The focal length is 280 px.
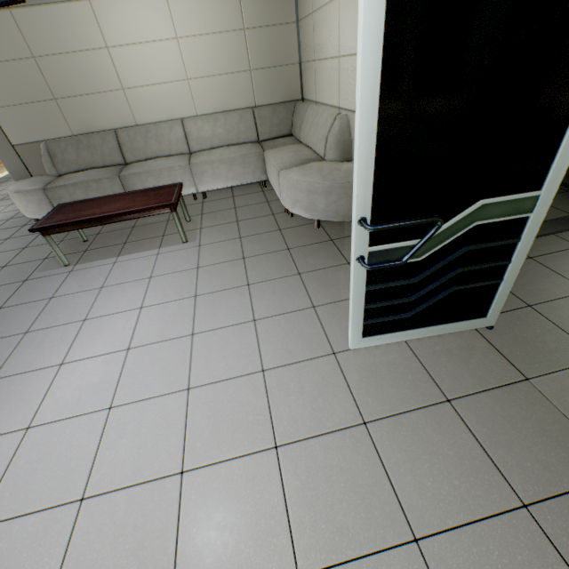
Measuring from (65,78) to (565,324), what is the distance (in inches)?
257

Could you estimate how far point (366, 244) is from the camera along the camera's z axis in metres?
1.47

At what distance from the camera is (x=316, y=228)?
345 centimetres

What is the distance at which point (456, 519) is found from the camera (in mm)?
1210

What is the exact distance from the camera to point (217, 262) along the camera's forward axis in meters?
3.10

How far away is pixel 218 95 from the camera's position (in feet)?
15.4

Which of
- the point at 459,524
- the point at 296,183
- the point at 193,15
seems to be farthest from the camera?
the point at 193,15

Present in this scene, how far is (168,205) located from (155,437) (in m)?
2.44

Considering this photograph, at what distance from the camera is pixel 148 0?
3906 mm

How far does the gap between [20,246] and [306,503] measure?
5.01 meters

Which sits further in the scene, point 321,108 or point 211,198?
point 211,198

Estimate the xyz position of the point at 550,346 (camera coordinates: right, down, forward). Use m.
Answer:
(1.70, 0.39, 1.81)

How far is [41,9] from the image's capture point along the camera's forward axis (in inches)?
148

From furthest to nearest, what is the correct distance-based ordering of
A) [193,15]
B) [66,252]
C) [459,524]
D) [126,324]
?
[193,15] → [66,252] → [126,324] → [459,524]

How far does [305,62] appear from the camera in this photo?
445 centimetres

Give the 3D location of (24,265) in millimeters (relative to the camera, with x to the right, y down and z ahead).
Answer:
(-3281, -241, 3590)

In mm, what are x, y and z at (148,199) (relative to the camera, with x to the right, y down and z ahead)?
(-1624, -1017, 3408)

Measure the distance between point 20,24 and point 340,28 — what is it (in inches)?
168

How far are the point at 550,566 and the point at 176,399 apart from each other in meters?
1.88

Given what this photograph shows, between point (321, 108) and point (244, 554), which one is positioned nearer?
point (244, 554)

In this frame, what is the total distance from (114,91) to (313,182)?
3.72m

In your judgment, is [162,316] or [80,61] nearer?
[162,316]

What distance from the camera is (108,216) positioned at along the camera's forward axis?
124 inches
